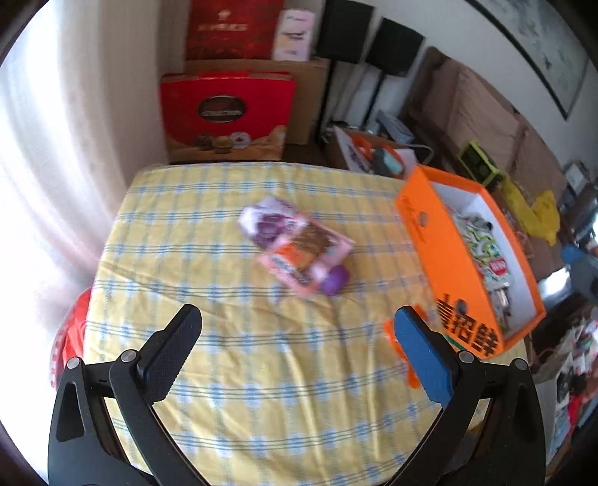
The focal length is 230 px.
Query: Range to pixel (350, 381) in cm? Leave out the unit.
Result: 17.0
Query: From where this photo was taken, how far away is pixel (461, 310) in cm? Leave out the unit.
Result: 18.9
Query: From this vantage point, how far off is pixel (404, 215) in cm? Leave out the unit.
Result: 29.5
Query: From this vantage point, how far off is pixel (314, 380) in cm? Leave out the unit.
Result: 16.8
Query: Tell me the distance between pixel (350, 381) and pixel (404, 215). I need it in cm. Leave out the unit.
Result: 22.7
